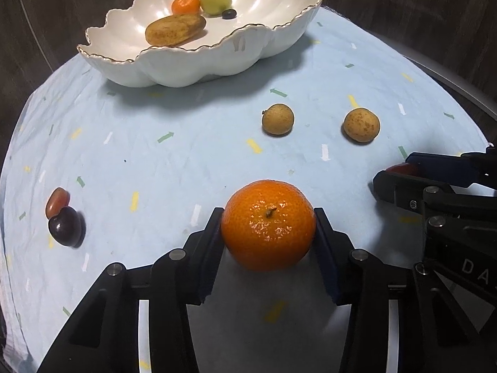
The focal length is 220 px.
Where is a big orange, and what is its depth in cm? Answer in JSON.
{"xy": [268, 225], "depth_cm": 9.0}
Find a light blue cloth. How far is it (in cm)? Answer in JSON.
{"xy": [155, 171], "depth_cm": 14.7}
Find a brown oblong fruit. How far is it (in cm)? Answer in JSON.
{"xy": [175, 30], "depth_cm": 21.1}
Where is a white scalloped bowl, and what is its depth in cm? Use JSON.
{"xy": [206, 70], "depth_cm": 16.0}
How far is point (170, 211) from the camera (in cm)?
13.0
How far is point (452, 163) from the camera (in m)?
0.10
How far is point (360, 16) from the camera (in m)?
0.36
